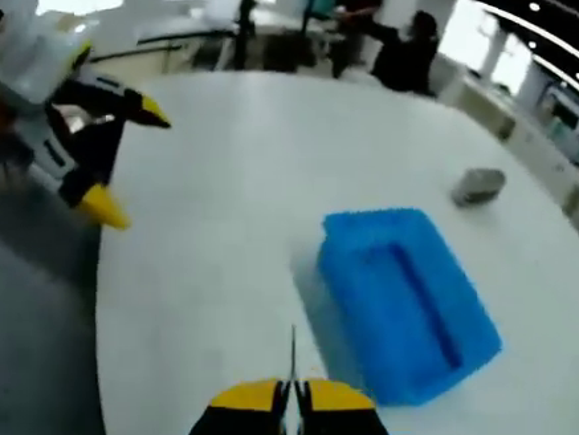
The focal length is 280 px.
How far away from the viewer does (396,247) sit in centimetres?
29.6

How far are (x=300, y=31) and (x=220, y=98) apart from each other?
5.191 feet

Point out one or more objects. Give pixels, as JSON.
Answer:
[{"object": "tweezers", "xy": [294, 354]}]

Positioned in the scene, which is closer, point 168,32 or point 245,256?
point 245,256

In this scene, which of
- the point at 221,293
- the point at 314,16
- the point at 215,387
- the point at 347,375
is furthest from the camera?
the point at 314,16

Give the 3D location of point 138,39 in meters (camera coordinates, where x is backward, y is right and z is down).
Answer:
(-0.521, -0.370, -0.453)

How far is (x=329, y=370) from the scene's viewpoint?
19.6 cm

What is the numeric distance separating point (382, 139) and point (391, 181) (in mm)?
140

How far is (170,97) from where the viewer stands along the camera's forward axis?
488 millimetres

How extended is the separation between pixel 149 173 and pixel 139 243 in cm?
11.3

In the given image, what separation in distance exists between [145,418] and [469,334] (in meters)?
0.280

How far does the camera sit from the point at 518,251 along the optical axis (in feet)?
1.206

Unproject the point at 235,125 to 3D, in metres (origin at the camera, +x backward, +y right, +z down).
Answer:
(-0.435, -0.087, -0.150)

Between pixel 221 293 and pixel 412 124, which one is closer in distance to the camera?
pixel 221 293

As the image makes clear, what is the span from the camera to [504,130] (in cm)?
246.6

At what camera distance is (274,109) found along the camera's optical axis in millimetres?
506

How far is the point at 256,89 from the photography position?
1.883 feet

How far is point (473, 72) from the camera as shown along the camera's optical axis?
3.615 meters
